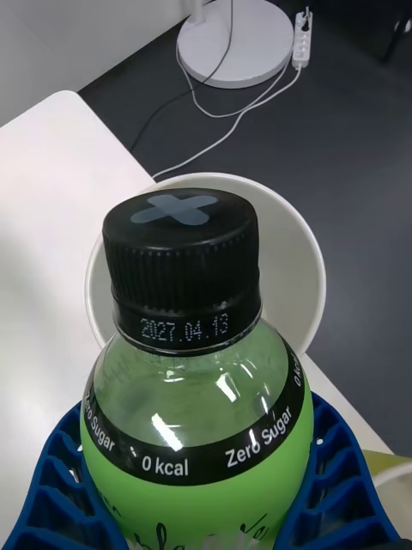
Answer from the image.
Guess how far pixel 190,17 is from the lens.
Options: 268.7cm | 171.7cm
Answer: 171.7cm
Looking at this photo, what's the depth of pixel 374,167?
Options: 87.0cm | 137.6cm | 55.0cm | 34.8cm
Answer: 137.6cm
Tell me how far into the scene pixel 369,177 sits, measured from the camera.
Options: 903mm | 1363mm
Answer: 1363mm
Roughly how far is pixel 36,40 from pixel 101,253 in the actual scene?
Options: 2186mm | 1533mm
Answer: 1533mm
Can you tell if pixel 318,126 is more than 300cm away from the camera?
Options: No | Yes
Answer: No
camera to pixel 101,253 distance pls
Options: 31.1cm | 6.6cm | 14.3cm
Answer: 31.1cm
